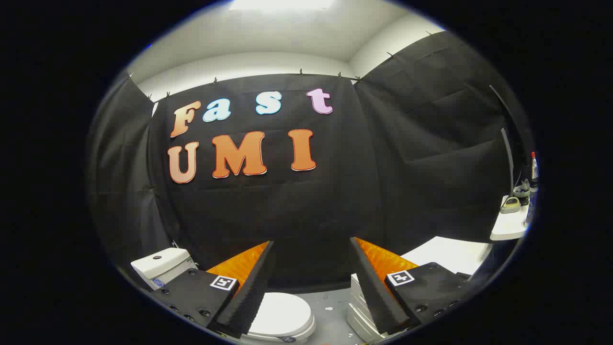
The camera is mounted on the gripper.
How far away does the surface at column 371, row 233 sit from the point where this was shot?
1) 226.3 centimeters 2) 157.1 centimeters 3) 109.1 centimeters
3)
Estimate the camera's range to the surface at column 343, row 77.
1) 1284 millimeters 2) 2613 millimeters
1)
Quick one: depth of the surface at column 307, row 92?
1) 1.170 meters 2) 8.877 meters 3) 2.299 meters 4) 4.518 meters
1)
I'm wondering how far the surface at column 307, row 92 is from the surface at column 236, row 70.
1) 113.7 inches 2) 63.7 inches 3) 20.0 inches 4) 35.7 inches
4)
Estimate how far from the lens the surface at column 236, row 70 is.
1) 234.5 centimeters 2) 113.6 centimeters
2)
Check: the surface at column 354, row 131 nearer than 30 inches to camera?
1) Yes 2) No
2)
